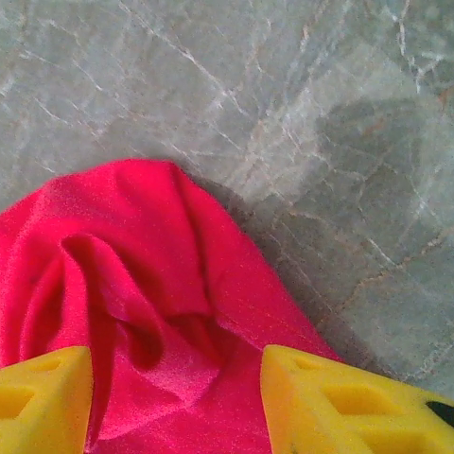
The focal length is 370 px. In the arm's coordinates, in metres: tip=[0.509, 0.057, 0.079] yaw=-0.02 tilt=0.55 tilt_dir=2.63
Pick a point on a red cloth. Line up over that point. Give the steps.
Red cloth: at (119, 260)
Spot straight below the gripper: (224, 312)
Offset right in the image ≈ -0.031 m
Offset up in the image ≈ 0.017 m
Image right, in the arm's axes = (cos(yaw), sin(yaw)) = (cos(-0.02), sin(-0.02)) = (1.000, -0.020)
Image up, in the arm's axes = (-sin(yaw), cos(yaw)) = (0.020, 1.000)
Move = offset right × image right + offset up × image up = -0.031 × (1.000, -0.020) + 0.017 × (0.020, 1.000) = (-0.031, 0.018) m
Target = tip + move = (0.509, 0.057) + (-0.031, 0.018) = (0.478, 0.075) m
Length of the move = √((-0.031)² + 0.018²) = 0.036 m
Lined up before moving (within 0.02 m)? 0.036 ≥ 0.02, so no
